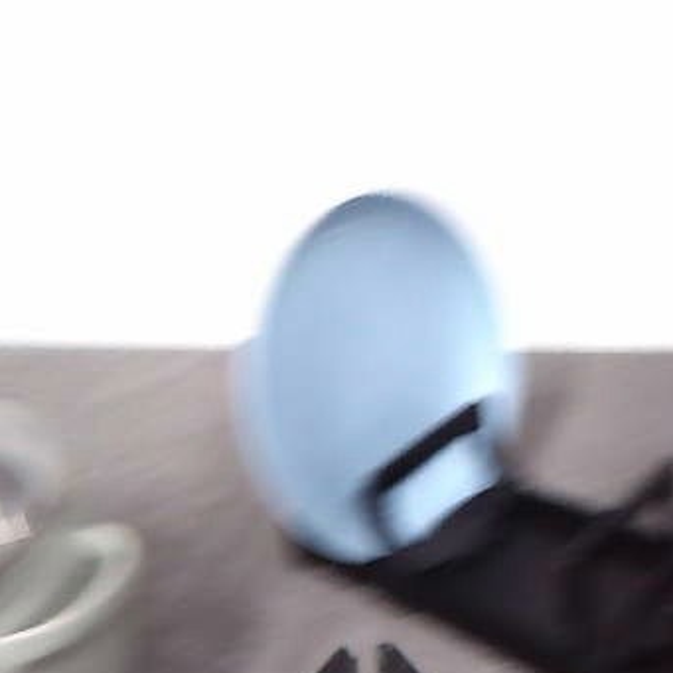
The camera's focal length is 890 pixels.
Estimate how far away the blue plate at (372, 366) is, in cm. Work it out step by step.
True span ≈ 18.5 cm
Opposite edges: (314, 228), (429, 536)
Span in the image = √((429 − 314)² + (536 − 228)²) = 329 px
Depth = focal length × true span ÷ span in the image = 890 × 18.5 ÷ 329 = 50.0 cm
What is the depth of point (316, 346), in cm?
48.9
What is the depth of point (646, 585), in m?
0.457
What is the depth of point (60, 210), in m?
0.825
